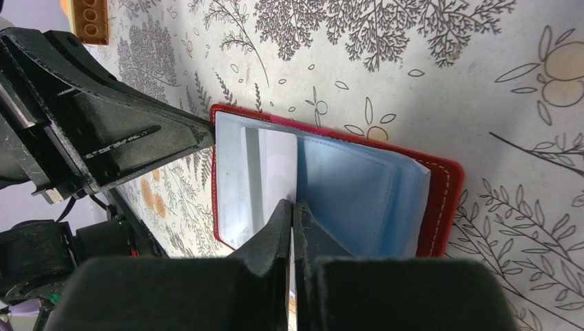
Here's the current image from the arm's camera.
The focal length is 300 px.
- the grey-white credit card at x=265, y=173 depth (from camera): 16.7 centimetres.
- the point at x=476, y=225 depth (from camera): 10.2 centimetres.
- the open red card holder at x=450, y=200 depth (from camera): 10.5 centimetres.
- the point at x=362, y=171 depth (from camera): 12.3 centimetres.
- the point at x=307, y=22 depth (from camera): 13.5 centimetres.
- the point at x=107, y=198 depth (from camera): 50.3 centimetres.
